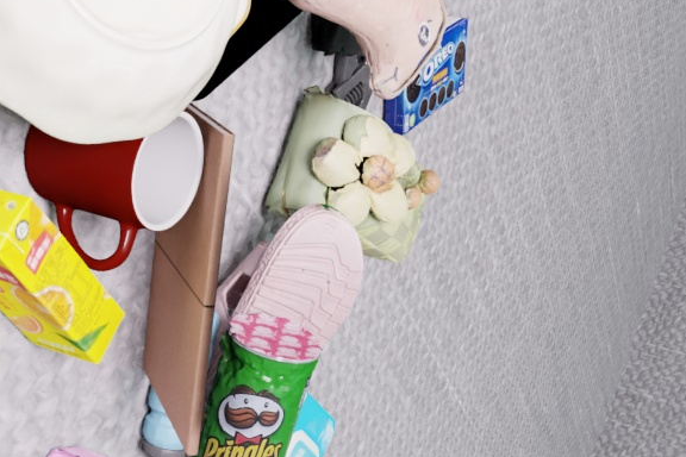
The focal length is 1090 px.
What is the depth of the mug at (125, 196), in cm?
66.4
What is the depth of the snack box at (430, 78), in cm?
111.1
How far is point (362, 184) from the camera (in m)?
0.876
